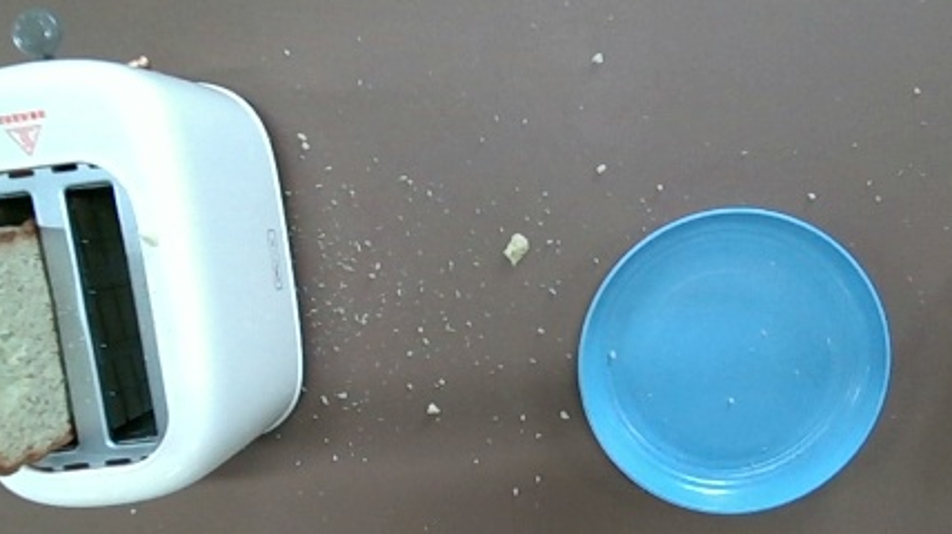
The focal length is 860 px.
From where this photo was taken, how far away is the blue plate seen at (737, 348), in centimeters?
56.2 centimeters
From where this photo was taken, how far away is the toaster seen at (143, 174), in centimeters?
40.7 centimeters
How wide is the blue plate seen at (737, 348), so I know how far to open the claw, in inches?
7.7 inches
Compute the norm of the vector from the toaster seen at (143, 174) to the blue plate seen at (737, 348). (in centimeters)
36.7 centimeters
